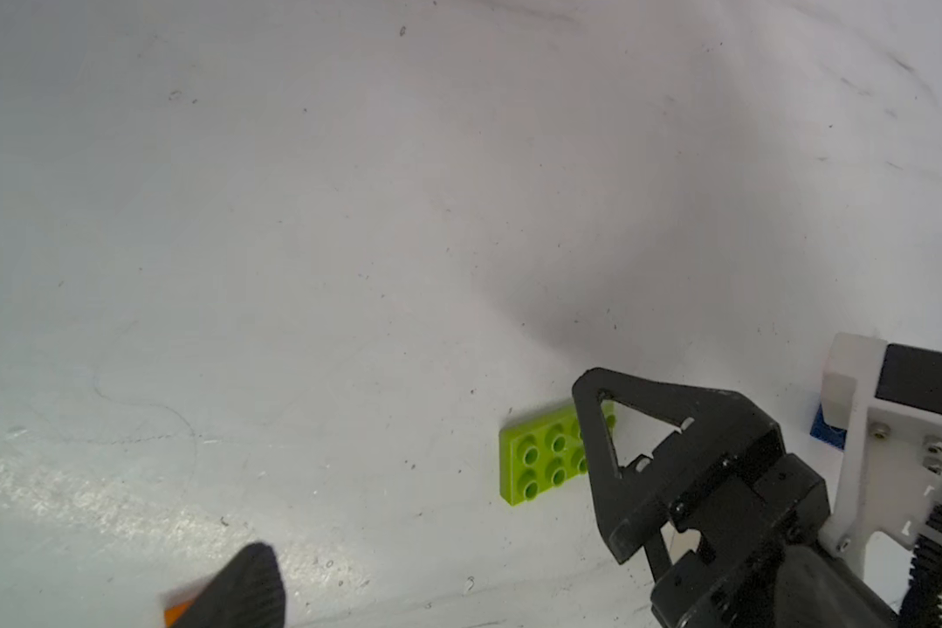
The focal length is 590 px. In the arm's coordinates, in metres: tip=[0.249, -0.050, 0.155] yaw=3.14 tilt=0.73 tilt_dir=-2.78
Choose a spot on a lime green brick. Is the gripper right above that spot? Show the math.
Lime green brick: at (544, 456)
Spot straight below the gripper: (271, 322)
Gap right in the picture ≈ 0.112 m
Gap up in the picture ≈ -0.087 m
Picture right, in the arm's axes = (cos(yaw), sin(yaw)) = (cos(3.14), sin(3.14)) = (-1.000, 0.002)
Picture up, in the arm's axes = (-sin(yaw), cos(yaw)) = (-0.002, -1.000)
Move = gap right * picture right + gap up * picture up = 0.112 * (-1.000, 0.002) + (-0.087) * (-0.002, -1.000) = (-0.112, 0.087) m
Goal = tip + move = (0.249, -0.050) + (-0.112, 0.087) = (0.137, 0.037) m
Distance to move = sqrt((-0.112)^2 + 0.087^2) = 0.142 m
Lined up (within 0.02 m)? 0.142 >= 0.02, so no
